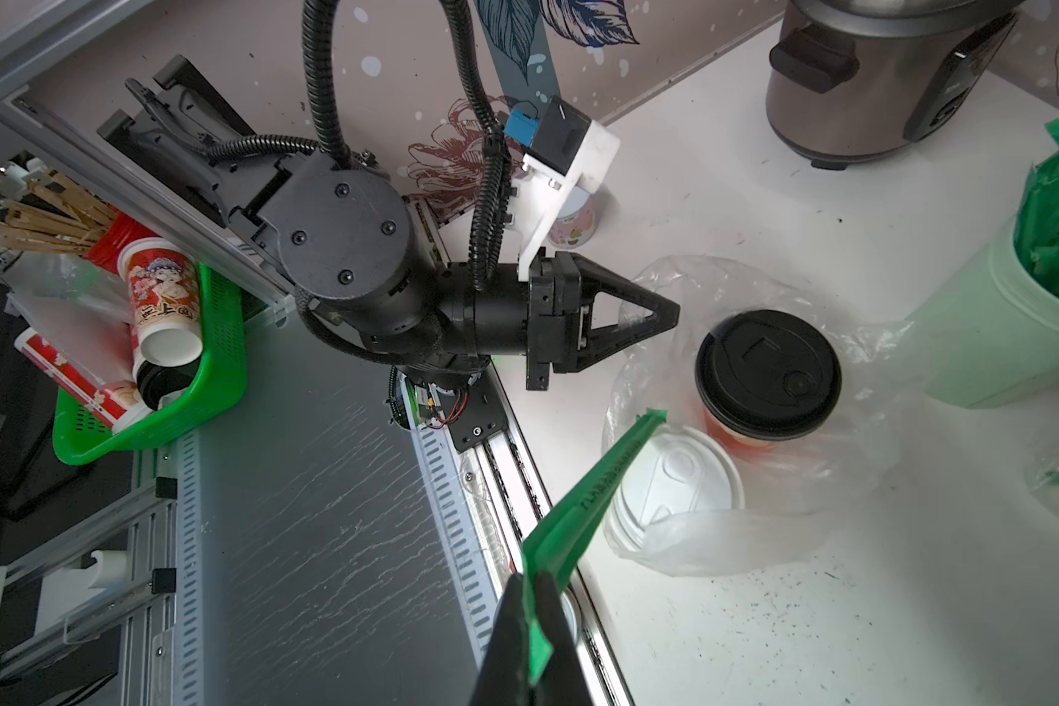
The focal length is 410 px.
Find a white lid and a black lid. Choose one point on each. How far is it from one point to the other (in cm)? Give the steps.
White lid: pixel (681, 477), depth ≈ 26.8 cm
Black lid: pixel (766, 360), depth ≈ 27.5 cm
Offset in the image plane ≈ 9.3 cm
Depth offset = 27.5 - 26.8 = 0.7 cm
Distance = √(offset in the image plane² + depth offset²) = √(9.3² + 0.7²) = 9.3 cm
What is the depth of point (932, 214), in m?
0.459
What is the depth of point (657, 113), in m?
0.626
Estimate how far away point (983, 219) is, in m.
0.442
